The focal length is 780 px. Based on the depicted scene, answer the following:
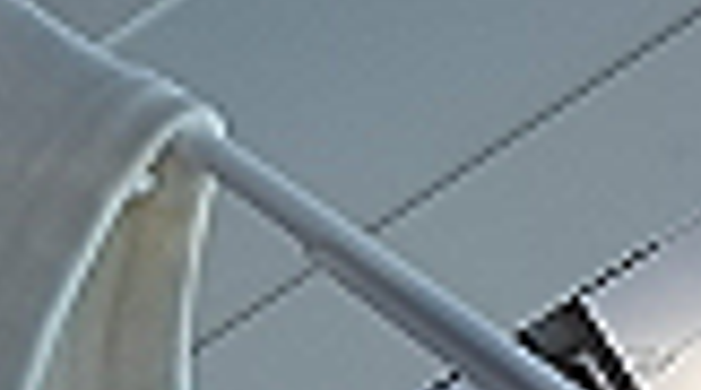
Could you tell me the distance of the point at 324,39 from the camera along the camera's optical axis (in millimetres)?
492

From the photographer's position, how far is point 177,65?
0.51 meters

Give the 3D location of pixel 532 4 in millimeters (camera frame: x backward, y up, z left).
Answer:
(-469, 118, -113)

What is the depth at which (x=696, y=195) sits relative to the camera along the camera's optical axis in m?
0.47

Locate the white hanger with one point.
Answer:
[411,316]

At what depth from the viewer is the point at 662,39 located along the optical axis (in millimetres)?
458

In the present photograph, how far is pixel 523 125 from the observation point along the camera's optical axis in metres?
0.48

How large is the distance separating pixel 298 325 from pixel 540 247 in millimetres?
161

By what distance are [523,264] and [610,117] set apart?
0.361ft

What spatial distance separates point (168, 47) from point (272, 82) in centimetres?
6.6

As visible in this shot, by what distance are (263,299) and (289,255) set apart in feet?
0.10

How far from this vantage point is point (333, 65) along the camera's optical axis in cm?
49.4

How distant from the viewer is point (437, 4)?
0.48m

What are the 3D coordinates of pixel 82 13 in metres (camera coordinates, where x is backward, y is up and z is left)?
(-0.504, 0.111, 0.160)

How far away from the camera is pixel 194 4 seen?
49.8 centimetres
